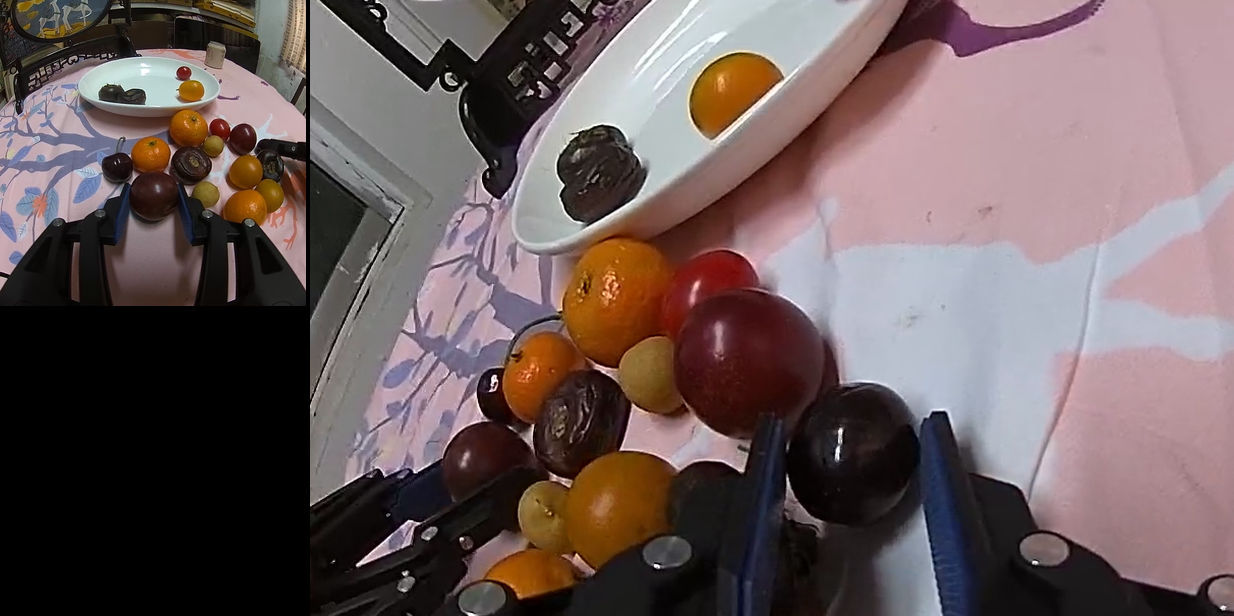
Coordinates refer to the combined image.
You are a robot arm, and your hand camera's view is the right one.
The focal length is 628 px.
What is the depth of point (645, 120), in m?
0.327
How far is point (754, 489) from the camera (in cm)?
9.4
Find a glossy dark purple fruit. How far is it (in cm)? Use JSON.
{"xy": [852, 461], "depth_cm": 11.3}
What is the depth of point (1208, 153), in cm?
12.7
